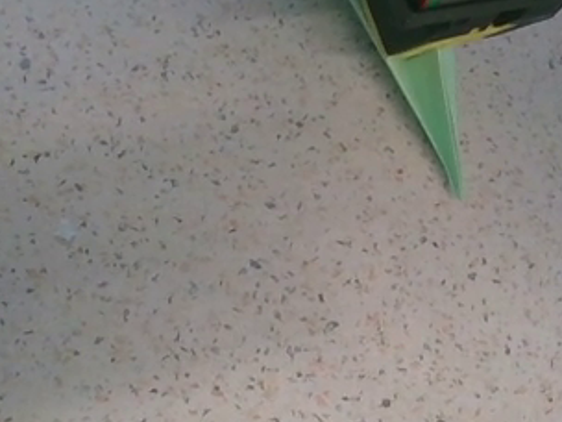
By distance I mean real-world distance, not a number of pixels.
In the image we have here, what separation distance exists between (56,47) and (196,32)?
59 millimetres

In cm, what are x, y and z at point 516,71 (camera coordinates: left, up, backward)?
(-11.4, 6.7, -36.5)

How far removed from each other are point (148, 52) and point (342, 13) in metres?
0.095

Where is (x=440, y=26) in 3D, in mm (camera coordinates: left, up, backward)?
(-56, 64, -265)

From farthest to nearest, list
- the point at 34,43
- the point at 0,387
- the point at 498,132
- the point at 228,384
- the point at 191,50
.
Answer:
the point at 498,132 > the point at 191,50 > the point at 34,43 > the point at 228,384 > the point at 0,387

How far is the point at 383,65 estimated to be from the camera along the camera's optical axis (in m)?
0.338

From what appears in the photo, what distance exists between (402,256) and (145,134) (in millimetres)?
117

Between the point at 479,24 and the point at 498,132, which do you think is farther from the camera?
the point at 498,132

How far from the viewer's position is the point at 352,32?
13.36 inches

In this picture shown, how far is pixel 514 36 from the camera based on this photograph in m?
0.373

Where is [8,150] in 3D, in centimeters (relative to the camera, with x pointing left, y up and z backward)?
(10.1, 2.2, -26.6)

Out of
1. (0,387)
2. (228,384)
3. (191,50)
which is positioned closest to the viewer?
(0,387)

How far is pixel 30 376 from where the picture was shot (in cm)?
23.8

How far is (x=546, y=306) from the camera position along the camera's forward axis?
1.050 ft

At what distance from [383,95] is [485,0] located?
0.093 metres

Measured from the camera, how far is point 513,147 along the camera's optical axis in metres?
0.347

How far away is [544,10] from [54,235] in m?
0.192

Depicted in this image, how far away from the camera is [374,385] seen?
27.9 cm

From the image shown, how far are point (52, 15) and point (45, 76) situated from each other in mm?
28

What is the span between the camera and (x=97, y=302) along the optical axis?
25.6 cm

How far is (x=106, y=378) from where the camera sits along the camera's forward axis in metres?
0.246

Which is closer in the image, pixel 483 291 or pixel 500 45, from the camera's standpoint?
pixel 483 291

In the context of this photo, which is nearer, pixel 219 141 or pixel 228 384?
pixel 228 384
